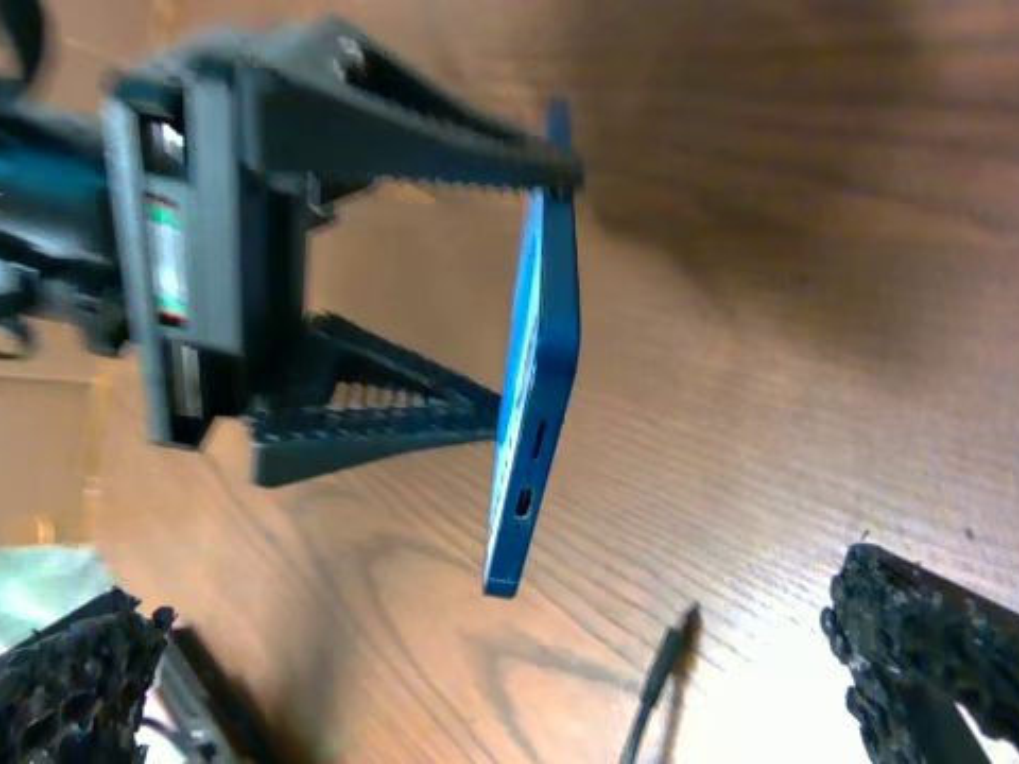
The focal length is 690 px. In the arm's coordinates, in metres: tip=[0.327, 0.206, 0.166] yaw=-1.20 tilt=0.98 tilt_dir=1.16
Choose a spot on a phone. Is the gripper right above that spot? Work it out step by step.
Phone: pixel (546, 306)
Spot straight below the gripper: (879, 568)
Offset right in the image ≈ -0.003 m
Offset up in the image ≈ 0.052 m
Image right, in the arm's axes = (cos(yaw), sin(yaw)) = (cos(-1.20), sin(-1.20)) = (0.362, -0.932)
Image up, in the arm's axes = (-sin(yaw), cos(yaw)) = (0.932, 0.362)
Move = offset right × image right + offset up × image up = -0.003 × (0.362, -0.932) + 0.052 × (0.932, 0.362) = (0.047, 0.022) m
Target = tip + move = (0.327, 0.206) + (0.047, 0.022) = (0.374, 0.228) m
Distance to move = √(0.047² + 0.022²) = 0.052 m
Lined up (within 0.02 m)? 0.052 ≥ 0.02, so no
